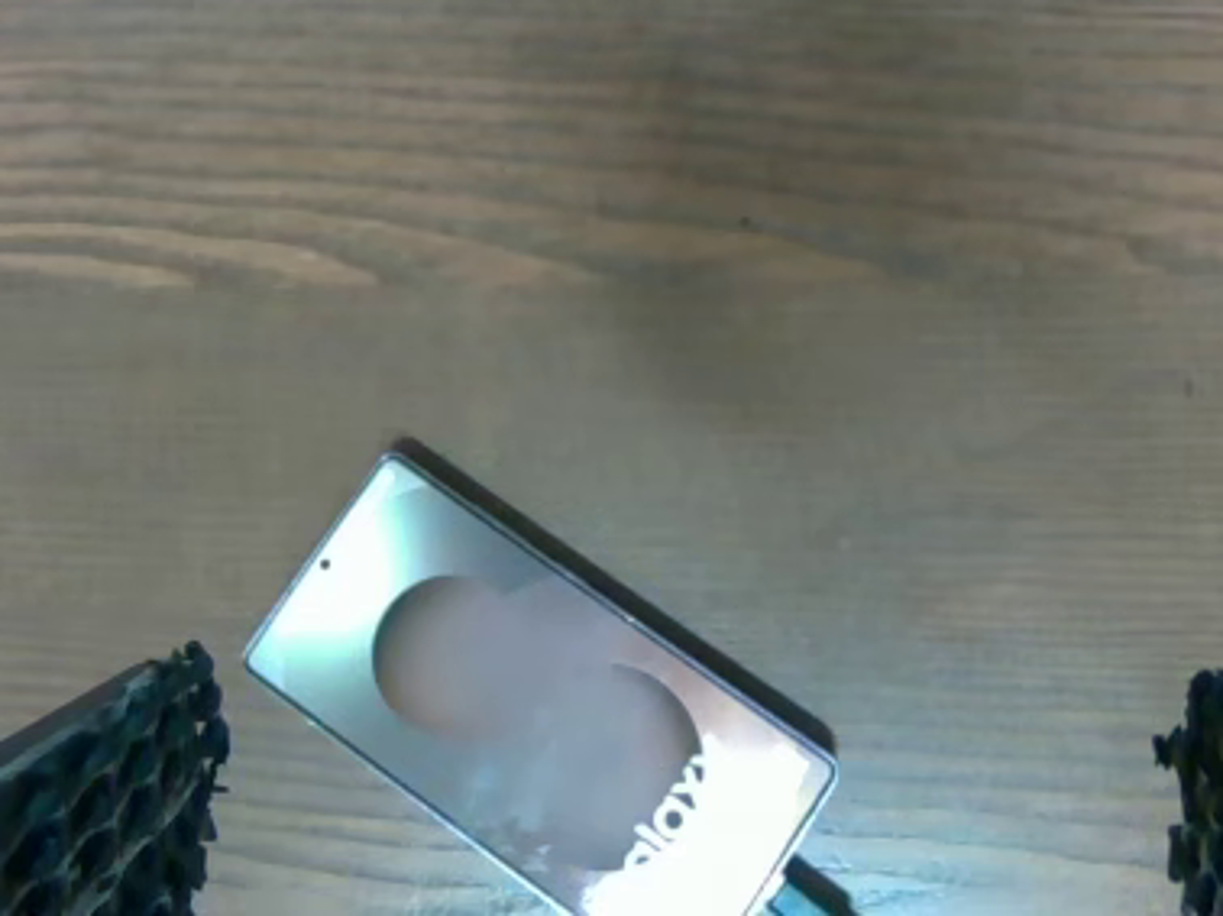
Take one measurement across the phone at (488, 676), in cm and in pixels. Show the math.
Physical size: about 16.2 cm
Opposite edges: (314, 554), (778, 879)
Size in the image = sqrt((778 - 314)^2 + (879 - 554)^2) = 566 px
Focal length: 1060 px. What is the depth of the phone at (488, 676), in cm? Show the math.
Depth = focal length * physical size / size in the image = 1060 * 16.2 / 566 = 30.3 cm
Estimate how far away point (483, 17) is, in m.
0.35
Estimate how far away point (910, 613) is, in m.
0.31
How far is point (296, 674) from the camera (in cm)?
30.4
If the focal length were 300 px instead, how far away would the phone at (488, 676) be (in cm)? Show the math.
Depth = focal length * physical size / size in the image = 300 * 16.2 / 566 = 8.6 cm
